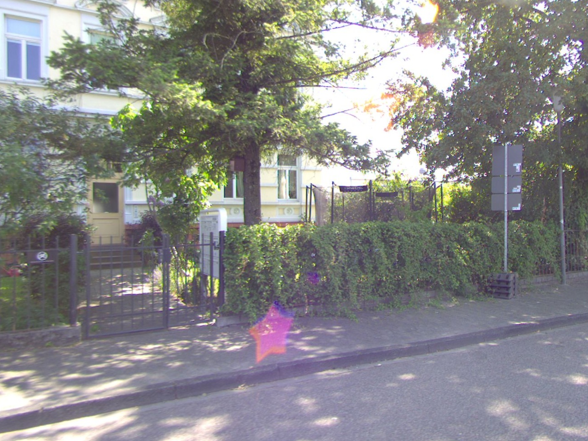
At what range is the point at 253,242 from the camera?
662 centimetres

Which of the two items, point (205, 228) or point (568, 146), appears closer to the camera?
point (205, 228)

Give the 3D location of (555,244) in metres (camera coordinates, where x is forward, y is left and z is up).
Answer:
(10.19, -6.31, -0.57)

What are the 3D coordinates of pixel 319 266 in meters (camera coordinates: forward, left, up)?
(7.26, -0.43, -0.71)

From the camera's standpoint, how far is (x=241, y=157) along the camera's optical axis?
9.02 metres

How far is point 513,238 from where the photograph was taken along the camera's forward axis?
949 cm

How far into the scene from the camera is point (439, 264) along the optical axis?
8356 mm

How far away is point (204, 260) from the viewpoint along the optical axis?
26.4 feet

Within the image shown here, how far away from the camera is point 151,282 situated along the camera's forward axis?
11.7 metres

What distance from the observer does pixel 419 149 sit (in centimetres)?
1456

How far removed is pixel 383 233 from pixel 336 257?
3.78 feet

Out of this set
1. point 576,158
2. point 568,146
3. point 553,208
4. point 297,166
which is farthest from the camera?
point 297,166

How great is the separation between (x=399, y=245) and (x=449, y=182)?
7765mm

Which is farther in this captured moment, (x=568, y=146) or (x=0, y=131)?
(x=568, y=146)

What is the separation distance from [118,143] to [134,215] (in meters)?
9.68

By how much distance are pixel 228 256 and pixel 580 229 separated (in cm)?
932

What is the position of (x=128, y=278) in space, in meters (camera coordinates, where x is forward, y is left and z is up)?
(12.92, 4.50, -1.53)

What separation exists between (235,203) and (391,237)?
12037 millimetres

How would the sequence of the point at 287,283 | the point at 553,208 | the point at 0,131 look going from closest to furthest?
the point at 0,131 < the point at 287,283 < the point at 553,208

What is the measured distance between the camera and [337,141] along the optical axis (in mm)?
6535

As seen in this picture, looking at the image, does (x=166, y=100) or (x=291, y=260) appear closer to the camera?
(x=166, y=100)

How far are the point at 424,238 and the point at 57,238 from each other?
6727 mm

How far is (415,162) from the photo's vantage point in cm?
1483
